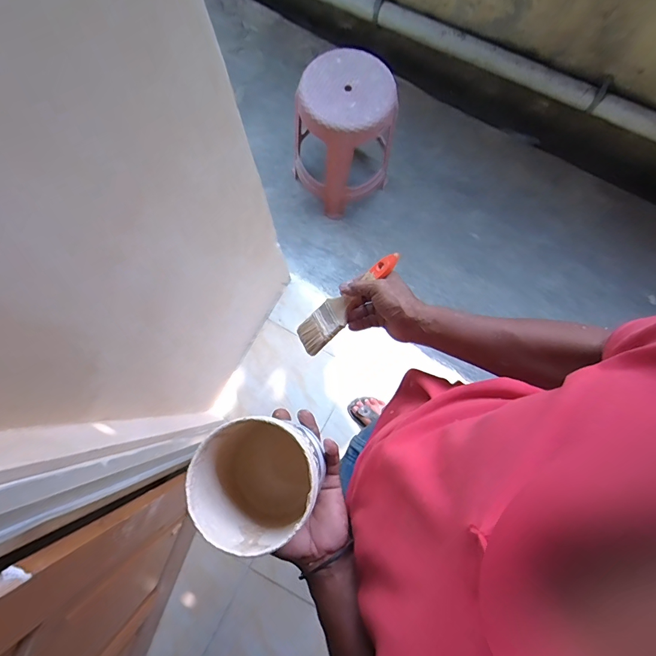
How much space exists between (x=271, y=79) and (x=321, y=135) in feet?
2.573

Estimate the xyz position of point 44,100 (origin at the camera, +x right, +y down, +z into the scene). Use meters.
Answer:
(-0.325, -0.260, 0.442)

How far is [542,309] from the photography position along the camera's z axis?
155.5 cm

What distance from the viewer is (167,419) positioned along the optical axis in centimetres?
103.7

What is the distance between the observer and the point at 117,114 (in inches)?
19.67

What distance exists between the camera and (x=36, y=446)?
0.543 m

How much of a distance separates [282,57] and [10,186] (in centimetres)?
173.5

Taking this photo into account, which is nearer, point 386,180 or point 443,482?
point 443,482

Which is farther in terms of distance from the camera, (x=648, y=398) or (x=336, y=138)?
(x=336, y=138)

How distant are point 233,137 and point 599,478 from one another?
710mm

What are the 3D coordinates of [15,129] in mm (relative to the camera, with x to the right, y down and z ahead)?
(-350, -222, 432)

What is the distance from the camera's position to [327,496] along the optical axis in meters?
0.432

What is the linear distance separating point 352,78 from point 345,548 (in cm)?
128.9

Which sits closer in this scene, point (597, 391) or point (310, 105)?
point (597, 391)

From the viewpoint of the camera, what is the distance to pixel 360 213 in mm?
1575

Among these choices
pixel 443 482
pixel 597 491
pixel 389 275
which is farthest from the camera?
pixel 389 275

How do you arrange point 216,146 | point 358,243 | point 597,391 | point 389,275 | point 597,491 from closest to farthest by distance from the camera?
point 597,491
point 597,391
point 389,275
point 216,146
point 358,243

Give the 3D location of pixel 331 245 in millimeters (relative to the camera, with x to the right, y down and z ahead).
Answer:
(14, -338, 1583)

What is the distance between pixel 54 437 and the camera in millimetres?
594

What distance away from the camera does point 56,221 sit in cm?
50.0

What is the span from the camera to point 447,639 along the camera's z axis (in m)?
0.225

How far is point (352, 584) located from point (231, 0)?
2.320 metres

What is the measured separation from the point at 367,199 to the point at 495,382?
128.7 centimetres
